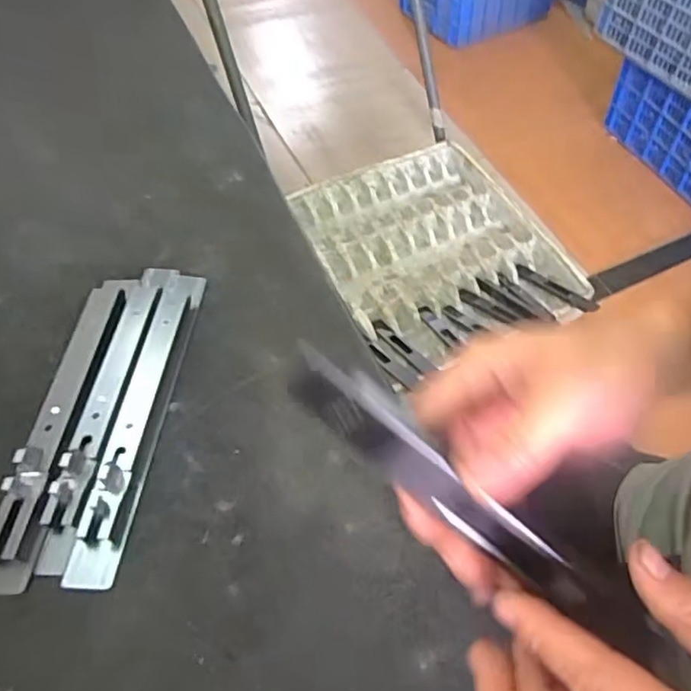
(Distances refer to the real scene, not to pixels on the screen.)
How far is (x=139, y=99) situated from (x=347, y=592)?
467 millimetres

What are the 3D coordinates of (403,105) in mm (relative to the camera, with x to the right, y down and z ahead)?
(178, -688, 1688)

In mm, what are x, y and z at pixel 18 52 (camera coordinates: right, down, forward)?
(-307, -284, 637)

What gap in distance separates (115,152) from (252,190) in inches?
4.73

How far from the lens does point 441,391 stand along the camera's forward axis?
26.2 centimetres

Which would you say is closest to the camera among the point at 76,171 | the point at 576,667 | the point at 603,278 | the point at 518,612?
the point at 576,667

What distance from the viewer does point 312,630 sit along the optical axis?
1.065 feet

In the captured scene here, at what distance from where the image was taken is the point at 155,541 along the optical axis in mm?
365

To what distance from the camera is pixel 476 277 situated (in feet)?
3.685

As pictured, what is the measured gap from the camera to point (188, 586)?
0.347 m

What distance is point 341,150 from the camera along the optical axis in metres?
1.588

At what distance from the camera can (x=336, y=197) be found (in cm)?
127.1

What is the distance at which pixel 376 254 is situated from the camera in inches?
46.96

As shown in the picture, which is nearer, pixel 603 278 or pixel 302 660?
pixel 302 660

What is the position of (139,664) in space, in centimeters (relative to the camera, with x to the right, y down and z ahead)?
(-10.2, 16.5, 32.7)

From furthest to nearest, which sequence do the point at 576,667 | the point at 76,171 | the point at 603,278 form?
the point at 603,278 > the point at 76,171 > the point at 576,667

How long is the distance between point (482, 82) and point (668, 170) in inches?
23.29

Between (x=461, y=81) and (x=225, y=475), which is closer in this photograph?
(x=225, y=475)

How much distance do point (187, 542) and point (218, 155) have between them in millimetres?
330

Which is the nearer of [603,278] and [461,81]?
[603,278]

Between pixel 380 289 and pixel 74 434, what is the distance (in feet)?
2.728

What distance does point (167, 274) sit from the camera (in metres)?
0.469

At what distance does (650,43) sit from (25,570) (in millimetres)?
1541
